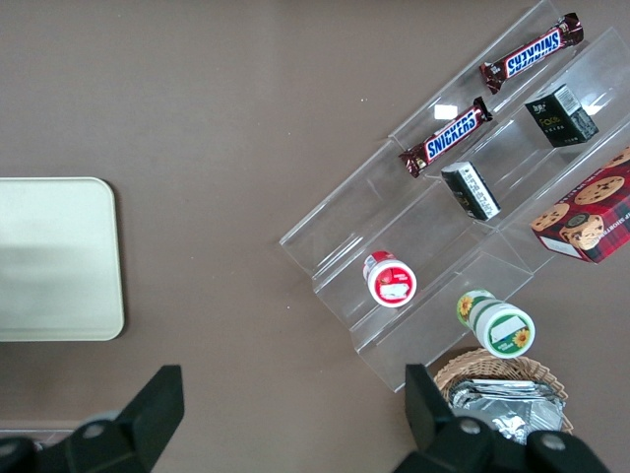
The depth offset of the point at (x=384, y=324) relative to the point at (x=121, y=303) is -3.5 inches.
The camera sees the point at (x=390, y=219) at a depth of 23.8 inches.
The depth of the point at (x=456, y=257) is 24.1 inches.
